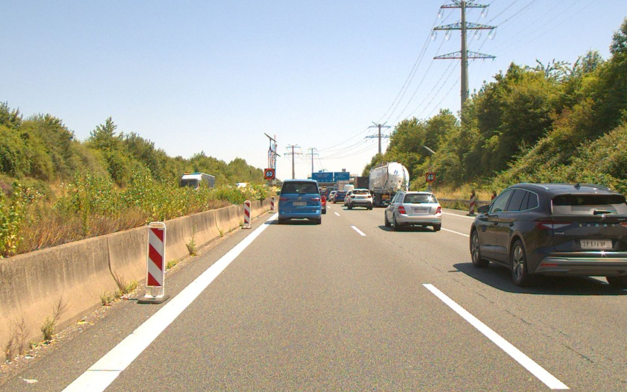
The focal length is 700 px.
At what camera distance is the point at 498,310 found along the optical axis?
881 centimetres

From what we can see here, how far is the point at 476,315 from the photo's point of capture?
8.50 meters

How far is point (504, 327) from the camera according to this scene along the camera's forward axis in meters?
7.74

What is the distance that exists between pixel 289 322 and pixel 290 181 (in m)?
21.9

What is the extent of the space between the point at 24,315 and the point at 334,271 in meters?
7.15

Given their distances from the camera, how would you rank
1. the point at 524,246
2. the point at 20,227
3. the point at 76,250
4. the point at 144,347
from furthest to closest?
1. the point at 524,246
2. the point at 76,250
3. the point at 20,227
4. the point at 144,347

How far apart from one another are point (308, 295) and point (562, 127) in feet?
159

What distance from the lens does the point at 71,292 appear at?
26.8ft

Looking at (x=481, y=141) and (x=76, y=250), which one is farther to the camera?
(x=481, y=141)

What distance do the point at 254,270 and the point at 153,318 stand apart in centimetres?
484

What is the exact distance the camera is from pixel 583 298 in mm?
9822

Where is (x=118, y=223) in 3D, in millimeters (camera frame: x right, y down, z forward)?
(-3088, 421, 11121)

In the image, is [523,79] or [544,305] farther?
[523,79]

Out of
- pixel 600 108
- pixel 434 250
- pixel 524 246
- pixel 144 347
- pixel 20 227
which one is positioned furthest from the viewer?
pixel 600 108

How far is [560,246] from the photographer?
33.4ft

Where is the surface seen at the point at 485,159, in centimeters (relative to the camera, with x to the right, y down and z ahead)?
(1785, -360, 7236)

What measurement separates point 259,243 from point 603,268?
11.2m

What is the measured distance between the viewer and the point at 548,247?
10.3 metres

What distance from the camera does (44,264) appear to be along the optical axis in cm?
747

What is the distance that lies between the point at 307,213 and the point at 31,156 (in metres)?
48.8

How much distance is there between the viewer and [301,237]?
22.0 m

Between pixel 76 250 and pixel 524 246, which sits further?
pixel 524 246

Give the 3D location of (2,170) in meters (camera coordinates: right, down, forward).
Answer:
(-27.82, -2.17, 62.79)
